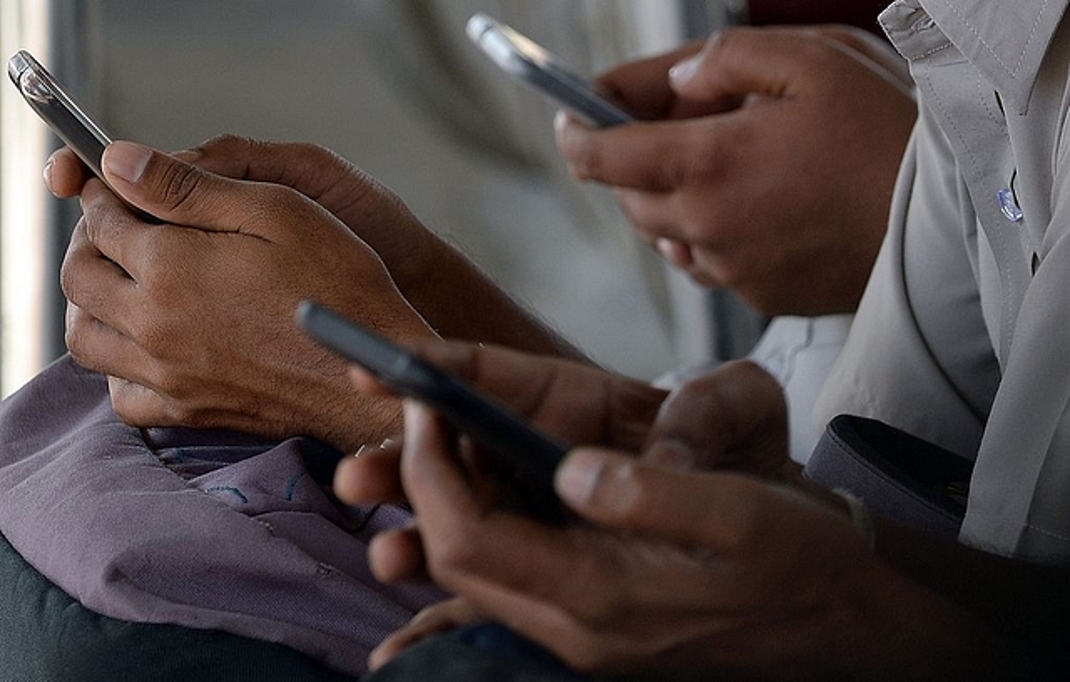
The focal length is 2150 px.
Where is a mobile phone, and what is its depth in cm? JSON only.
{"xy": [448, 402], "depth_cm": 72.2}
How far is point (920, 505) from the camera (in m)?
1.033
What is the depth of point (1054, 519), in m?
1.005
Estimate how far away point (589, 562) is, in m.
0.730
